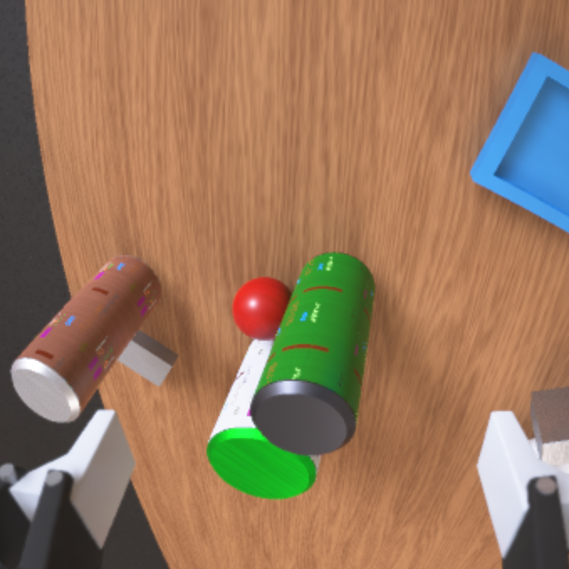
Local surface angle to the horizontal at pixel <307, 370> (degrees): 90
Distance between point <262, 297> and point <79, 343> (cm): 12.1
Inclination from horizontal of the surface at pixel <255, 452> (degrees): 0
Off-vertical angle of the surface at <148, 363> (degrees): 89
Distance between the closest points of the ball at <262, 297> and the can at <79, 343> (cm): 6.7
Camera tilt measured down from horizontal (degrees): 56
